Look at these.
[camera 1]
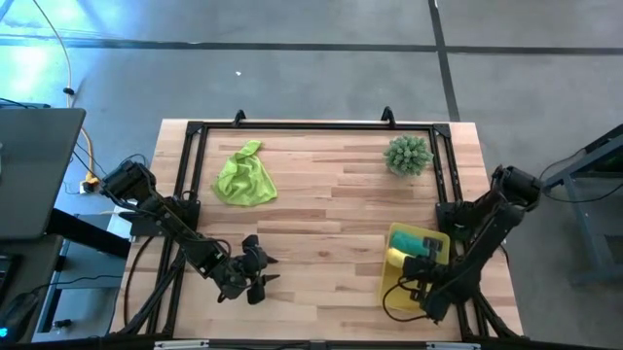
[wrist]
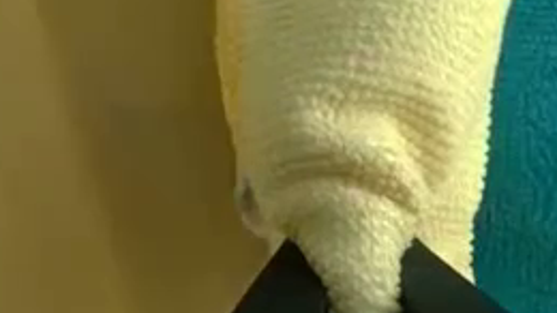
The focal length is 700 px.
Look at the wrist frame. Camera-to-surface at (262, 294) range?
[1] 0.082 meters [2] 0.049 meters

1

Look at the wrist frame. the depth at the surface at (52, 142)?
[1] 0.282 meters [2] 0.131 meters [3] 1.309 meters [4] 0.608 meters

2

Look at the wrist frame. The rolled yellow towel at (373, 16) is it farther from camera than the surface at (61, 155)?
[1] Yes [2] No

2

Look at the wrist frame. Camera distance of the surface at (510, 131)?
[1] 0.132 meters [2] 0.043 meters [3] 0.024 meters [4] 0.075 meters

1

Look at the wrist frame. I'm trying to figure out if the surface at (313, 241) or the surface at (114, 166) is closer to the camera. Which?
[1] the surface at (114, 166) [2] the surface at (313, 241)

2

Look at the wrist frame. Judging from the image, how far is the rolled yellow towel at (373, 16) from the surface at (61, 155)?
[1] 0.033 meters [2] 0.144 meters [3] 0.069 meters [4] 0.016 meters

3

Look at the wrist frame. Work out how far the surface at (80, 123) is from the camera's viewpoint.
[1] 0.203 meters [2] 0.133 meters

2

